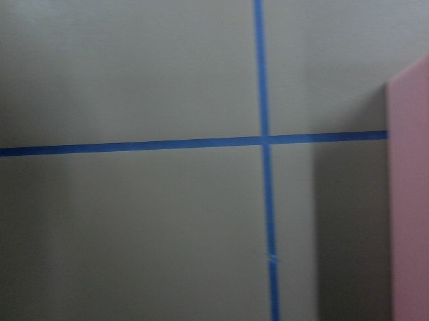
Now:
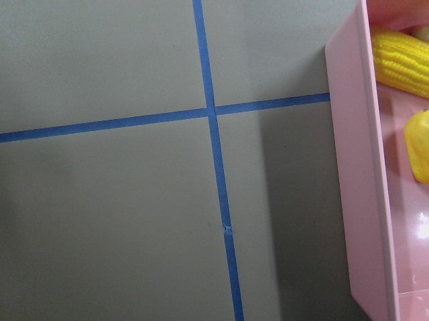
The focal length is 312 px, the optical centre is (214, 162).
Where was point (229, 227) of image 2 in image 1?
[274, 255]
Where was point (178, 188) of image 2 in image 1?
[226, 212]
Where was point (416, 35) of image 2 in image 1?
out of view
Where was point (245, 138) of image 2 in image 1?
[297, 169]
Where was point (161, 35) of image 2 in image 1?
[222, 63]
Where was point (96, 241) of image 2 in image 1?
[143, 256]
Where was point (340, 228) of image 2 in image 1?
[387, 269]
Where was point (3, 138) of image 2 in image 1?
[67, 150]
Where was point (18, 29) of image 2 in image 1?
[89, 48]
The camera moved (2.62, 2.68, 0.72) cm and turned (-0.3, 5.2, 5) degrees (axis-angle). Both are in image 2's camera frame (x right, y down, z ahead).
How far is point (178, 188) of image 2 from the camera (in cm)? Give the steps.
In image 1: (226, 212)
Lens distortion: small
Without the rotation = (226, 212) rotated by (0.3, -5.2, -5) degrees = (202, 210)
Parallax in x = 202 − 178 = 24 px
Pixels from centre = 202 − 214 = -12 px
Depth = (focal length × move right − pixels from centre × move ahead) / parallax = (312 × 2.62 − (-12) × 0.72) / 24 = (817.44 − (-8.64)) / 24 = 826.08 / 24 = 34.4 cm
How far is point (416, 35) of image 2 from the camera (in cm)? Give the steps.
In image 1: out of view, so can't triangulate
Depth ≈ 34.0 cm
